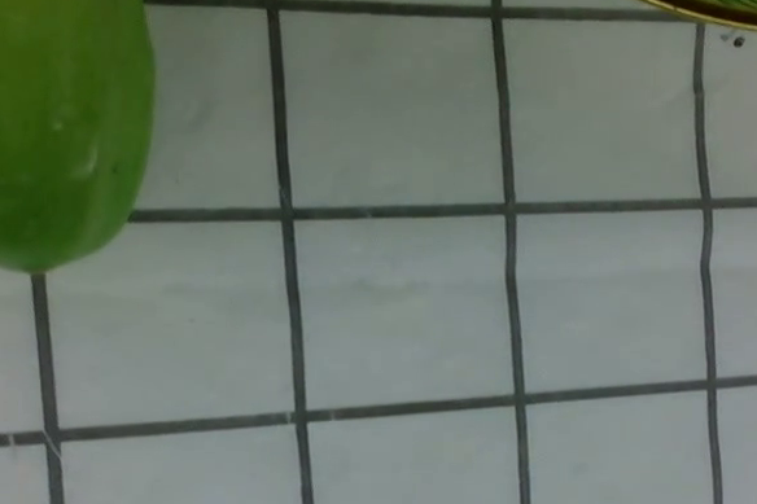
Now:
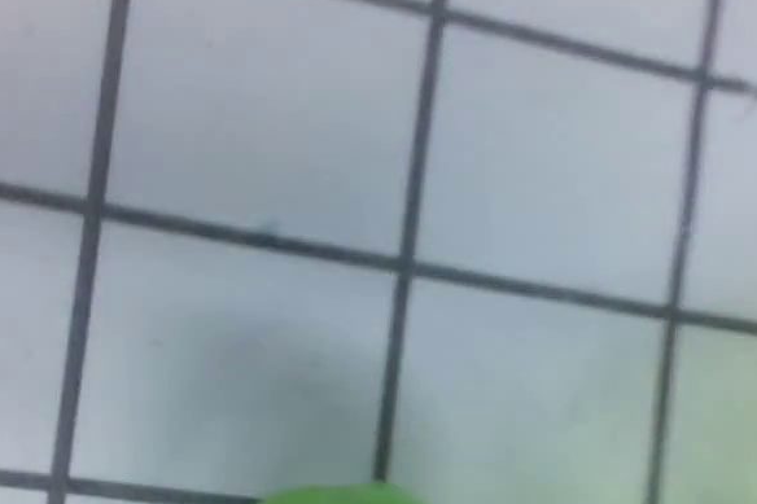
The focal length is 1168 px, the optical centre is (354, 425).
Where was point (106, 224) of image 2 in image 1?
out of view
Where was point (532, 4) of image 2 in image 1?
out of view
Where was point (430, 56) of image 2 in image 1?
out of view
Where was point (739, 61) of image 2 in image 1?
out of view
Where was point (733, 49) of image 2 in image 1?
out of view
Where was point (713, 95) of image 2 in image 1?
out of view
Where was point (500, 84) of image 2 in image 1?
out of view
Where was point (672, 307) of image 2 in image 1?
out of view
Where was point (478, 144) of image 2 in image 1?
out of view
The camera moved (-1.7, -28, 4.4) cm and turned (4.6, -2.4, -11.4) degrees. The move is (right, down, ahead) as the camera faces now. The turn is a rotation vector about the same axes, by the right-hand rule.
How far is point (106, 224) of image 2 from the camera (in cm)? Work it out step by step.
Same point in image 1: out of view, so can't triangulate
Depth by eye ≈ 16.8 cm
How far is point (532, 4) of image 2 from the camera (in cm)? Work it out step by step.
Same point in image 1: out of view, so can't triangulate
Depth by eye ≈ 18.9 cm
